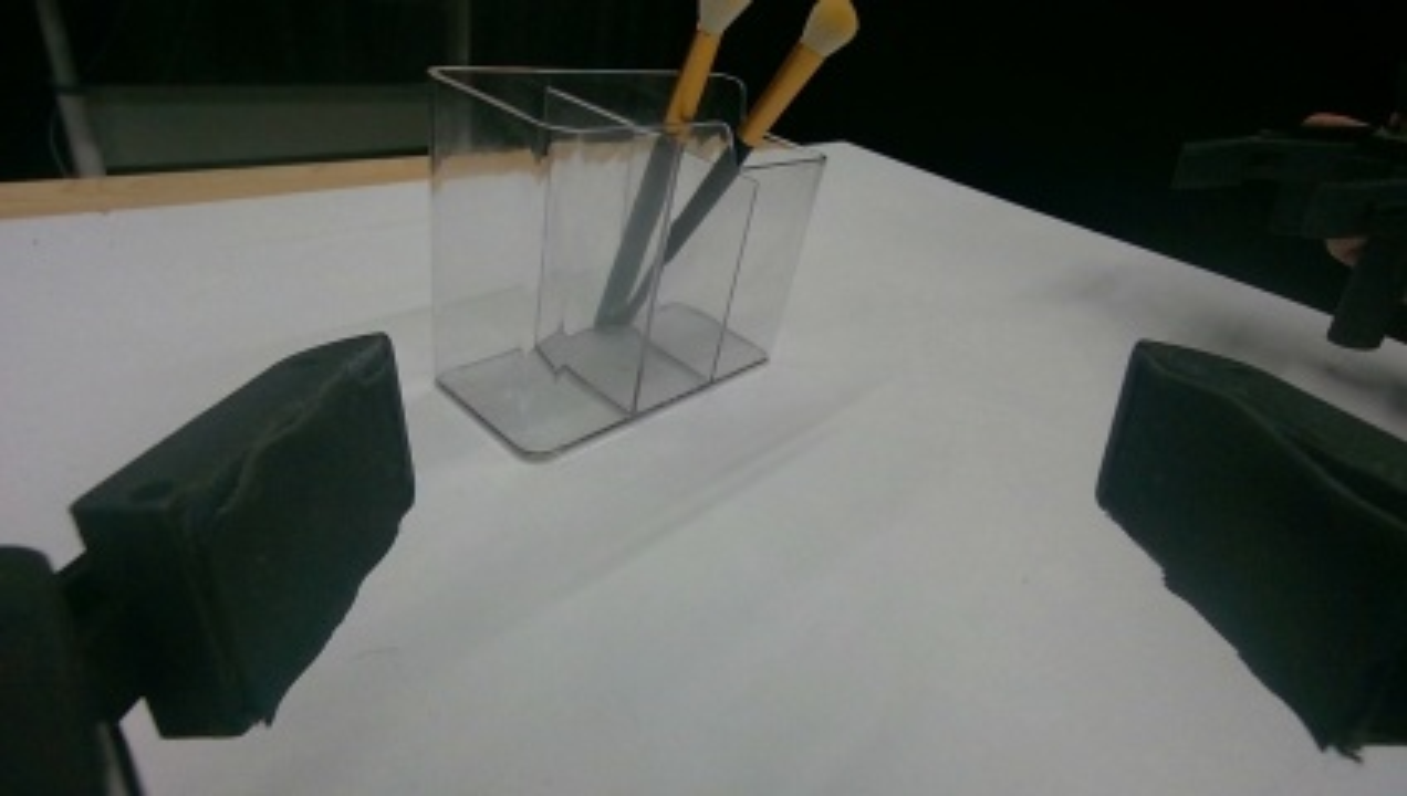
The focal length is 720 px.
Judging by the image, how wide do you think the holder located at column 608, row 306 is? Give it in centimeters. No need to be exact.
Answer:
Approximately 13 centimeters.
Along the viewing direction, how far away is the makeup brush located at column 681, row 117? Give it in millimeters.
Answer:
About 197 millimeters.
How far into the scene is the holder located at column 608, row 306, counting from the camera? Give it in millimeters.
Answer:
Estimated at 211 millimeters.
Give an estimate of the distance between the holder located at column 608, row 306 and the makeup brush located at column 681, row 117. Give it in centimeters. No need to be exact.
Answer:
I'd say 6 centimeters.
